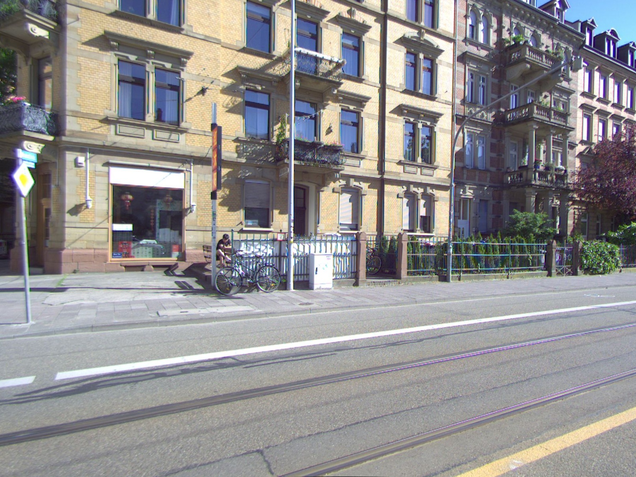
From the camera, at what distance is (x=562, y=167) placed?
23.6 m

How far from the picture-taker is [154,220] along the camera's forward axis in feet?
50.8

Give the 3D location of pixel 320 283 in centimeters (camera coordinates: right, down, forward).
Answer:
(8, 123, 1118)

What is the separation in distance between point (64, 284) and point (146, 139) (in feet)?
20.7

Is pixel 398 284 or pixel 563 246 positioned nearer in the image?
pixel 398 284

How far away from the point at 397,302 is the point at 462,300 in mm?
1699

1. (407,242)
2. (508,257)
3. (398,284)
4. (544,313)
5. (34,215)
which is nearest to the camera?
(544,313)

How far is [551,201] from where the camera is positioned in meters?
26.7

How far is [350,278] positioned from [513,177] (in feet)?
53.4

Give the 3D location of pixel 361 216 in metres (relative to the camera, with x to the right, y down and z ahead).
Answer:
(2.18, -1.05, 19.39)

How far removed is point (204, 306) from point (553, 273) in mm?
15277

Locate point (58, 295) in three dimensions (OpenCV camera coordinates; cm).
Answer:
(-581, 123, 920)

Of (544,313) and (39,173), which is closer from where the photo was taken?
(544,313)

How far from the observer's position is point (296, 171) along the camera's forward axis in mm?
17734

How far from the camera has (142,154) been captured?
14851mm

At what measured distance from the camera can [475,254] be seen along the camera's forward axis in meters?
15.2

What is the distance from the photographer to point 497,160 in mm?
23696

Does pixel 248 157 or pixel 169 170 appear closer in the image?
pixel 169 170

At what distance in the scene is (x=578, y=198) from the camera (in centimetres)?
2789

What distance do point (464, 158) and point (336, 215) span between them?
31.6 ft

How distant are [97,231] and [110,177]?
1.87m

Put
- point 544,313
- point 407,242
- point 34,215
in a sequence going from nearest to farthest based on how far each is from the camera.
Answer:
point 544,313, point 407,242, point 34,215

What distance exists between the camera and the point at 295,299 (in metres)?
9.04
